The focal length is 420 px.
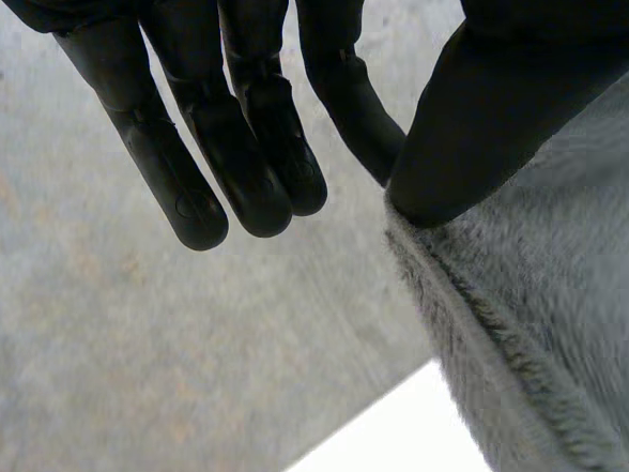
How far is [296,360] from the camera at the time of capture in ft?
2.295

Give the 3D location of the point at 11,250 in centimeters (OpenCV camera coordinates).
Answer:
(-43.7, 2.2, 59.8)

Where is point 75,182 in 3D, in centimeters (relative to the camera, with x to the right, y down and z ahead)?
(-36.2, -8.1, 63.2)

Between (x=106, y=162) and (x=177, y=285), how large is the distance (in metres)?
0.219

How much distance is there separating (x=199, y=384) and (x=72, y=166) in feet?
1.271

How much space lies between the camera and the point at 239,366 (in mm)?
672

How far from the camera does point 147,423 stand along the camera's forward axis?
62.5 cm

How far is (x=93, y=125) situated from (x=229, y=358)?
16.56 inches

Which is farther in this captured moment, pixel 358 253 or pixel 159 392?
pixel 358 253

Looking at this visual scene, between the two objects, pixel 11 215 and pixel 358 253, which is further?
pixel 358 253

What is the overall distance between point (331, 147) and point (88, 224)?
1.369 ft

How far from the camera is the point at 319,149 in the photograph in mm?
750

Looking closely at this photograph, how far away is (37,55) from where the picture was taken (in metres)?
0.635

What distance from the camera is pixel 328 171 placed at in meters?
0.754

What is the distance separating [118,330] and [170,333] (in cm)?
7.6

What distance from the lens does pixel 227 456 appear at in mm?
652

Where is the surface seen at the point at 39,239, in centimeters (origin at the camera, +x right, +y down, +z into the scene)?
(-40.4, 0.5, 61.0)

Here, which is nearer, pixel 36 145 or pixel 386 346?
pixel 36 145

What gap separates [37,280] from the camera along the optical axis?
1.981ft

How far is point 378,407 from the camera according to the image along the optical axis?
2.325 feet

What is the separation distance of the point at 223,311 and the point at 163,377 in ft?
0.433
